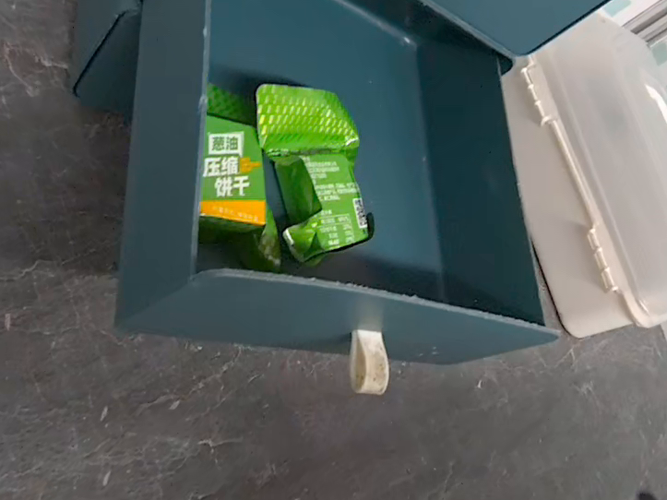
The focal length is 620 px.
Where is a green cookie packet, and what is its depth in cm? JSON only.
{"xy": [306, 130], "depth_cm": 28.2}
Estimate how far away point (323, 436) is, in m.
0.34
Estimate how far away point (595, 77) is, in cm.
55.2
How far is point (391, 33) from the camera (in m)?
0.39
